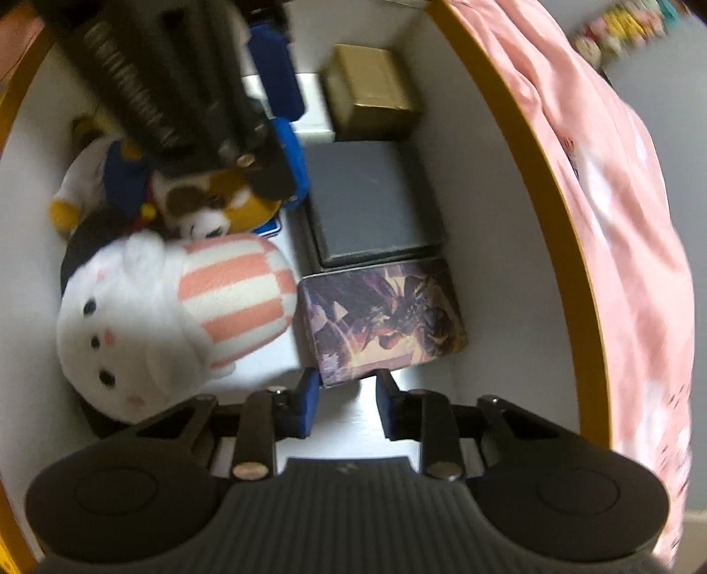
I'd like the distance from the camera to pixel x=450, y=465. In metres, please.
0.057

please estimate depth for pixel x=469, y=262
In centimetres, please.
17.0

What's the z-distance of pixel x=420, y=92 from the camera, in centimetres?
17.2

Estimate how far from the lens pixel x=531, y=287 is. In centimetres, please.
13.0

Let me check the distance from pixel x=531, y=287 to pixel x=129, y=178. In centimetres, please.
18.5

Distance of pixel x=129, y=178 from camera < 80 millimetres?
nope

